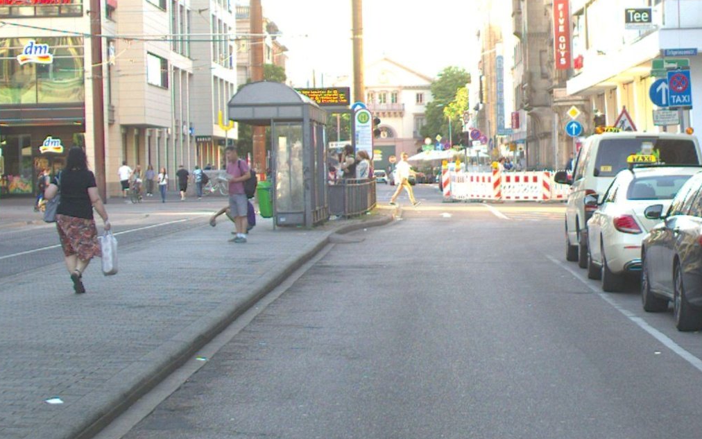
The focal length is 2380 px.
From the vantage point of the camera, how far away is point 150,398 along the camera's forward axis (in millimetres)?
14778

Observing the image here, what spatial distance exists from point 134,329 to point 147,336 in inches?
38.3

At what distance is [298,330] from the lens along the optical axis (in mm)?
22295

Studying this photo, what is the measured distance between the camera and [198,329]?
20402mm

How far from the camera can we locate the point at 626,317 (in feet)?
77.9

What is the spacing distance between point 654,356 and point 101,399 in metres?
5.99

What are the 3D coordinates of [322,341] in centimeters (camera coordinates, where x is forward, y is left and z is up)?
(2070, 25, -106)

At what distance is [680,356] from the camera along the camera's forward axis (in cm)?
1898

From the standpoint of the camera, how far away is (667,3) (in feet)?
223

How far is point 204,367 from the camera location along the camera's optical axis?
716 inches

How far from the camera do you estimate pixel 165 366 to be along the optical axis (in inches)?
653

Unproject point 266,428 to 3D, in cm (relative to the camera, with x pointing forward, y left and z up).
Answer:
(1380, 49, -120)

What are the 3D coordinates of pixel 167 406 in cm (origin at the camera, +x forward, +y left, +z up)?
(1518, 116, -118)

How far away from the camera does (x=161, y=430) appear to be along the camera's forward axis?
13868 millimetres
